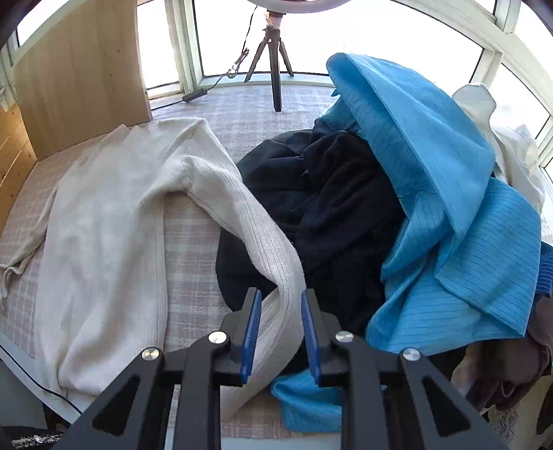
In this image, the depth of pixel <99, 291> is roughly 0.239 m.
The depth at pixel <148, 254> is 0.278 m.
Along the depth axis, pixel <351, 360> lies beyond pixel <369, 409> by 0.020 m.
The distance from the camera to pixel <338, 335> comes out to 0.073 m.
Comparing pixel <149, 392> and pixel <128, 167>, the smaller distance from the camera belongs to pixel <149, 392>.
